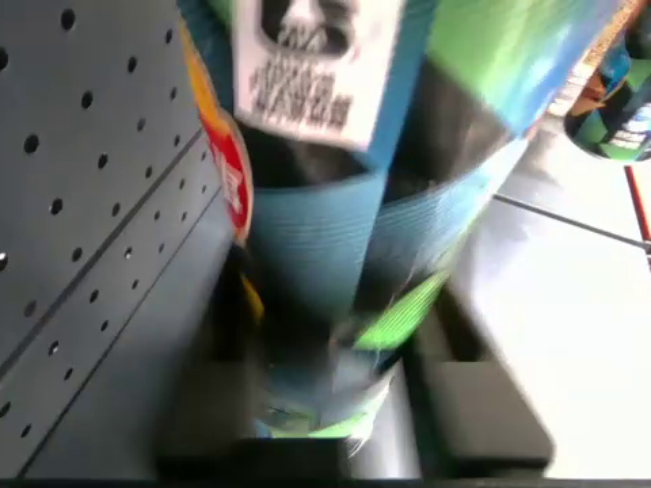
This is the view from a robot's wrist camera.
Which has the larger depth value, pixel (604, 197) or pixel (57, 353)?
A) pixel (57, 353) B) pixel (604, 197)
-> B
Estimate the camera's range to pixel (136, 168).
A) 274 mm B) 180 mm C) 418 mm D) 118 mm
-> B
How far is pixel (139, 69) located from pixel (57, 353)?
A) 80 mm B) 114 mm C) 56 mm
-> B
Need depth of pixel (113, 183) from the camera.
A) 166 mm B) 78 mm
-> A
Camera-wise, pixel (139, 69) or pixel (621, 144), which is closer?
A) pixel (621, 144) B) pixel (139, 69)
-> B
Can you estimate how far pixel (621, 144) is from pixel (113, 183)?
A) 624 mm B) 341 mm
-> B
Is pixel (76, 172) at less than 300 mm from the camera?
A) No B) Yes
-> B
